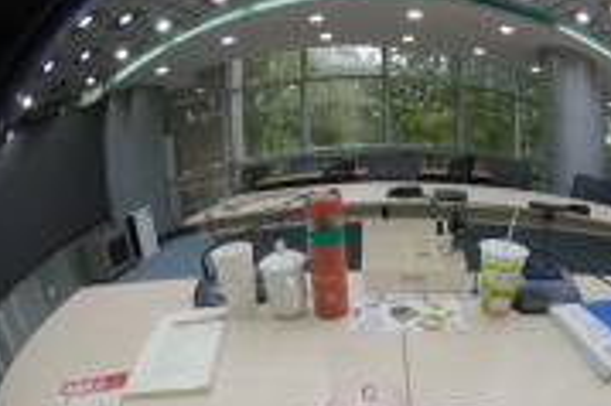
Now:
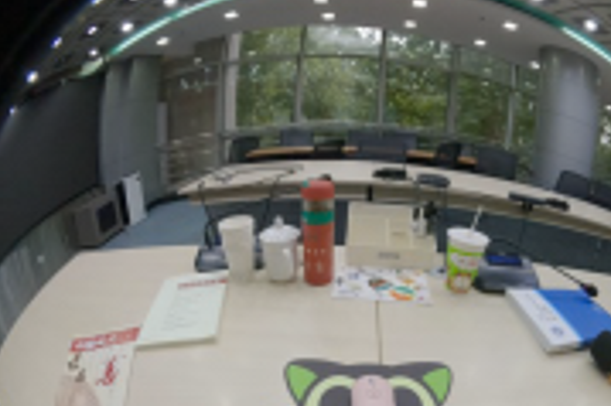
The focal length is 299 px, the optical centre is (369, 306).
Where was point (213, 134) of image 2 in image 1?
[223, 165]
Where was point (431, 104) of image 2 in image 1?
[438, 122]
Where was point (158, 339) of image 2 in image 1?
[146, 387]
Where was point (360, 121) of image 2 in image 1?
[369, 143]
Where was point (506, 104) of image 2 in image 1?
[512, 113]
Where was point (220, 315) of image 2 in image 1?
[216, 359]
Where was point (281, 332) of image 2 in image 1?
[287, 379]
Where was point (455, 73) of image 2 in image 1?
[458, 86]
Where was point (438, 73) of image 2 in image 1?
[441, 89]
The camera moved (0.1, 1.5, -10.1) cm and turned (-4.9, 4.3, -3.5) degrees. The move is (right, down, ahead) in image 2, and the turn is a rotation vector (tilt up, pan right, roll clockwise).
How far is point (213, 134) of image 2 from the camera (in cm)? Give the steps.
Match in image 1: (223, 165)
Lens distortion: too large to triangulate
Depth ≈ 401.2 cm
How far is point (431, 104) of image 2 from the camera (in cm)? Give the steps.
Match in image 1: (438, 122)
Lens distortion: too large to triangulate
Depth ≈ 424.8 cm
